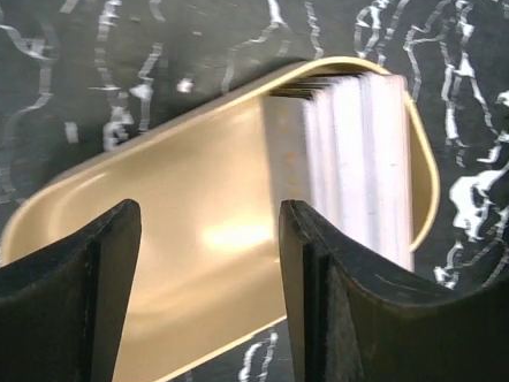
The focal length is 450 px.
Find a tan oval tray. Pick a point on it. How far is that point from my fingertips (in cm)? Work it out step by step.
Where the fingertips would meet: at (208, 207), depth ~ 14.9 cm
Tan oval tray: at (207, 290), depth ~ 23.7 cm
Ahead = object depth - fingertip depth = 23.7 - 14.9 = 8.8 cm
Right of the fingertips ~ -0.5 cm
Down from the fingertips ~ 5.3 cm
Distance = sqrt(ahead**2 + right**2 + down**2) = sqrt(8.8**2 + (-0.5)**2 + 5.3**2) = 10.3 cm
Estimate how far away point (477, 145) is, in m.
0.251
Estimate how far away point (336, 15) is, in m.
0.227
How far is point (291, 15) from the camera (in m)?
0.224
